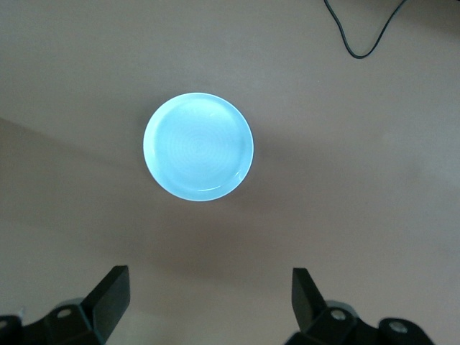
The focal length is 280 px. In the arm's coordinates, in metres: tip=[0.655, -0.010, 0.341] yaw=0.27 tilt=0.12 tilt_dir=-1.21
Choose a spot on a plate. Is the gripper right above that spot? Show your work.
Plate: at (198, 144)
Where the gripper would land: (221, 164)
Gap right in the image ≈ -0.038 m
Gap up in the image ≈ 0.035 m
Image right, in the arm's axes = (cos(yaw), sin(yaw)) = (cos(0.27), sin(0.27)) = (0.964, 0.267)
Image up, in the arm's axes = (-sin(yaw), cos(yaw)) = (-0.267, 0.964)
Move = gap right · image right + gap up · image up = -0.038 · (0.964, 0.267) + 0.035 · (-0.267, 0.964) = (-0.046, 0.024) m
New position = tip + move = (0.655, -0.010) + (-0.046, 0.024) = (0.609, 0.014) m
Length of the move = √((-0.046)² + 0.024²) = 0.052 m
Lined up (within 0.02 m)? 0.052 ≥ 0.02, so no
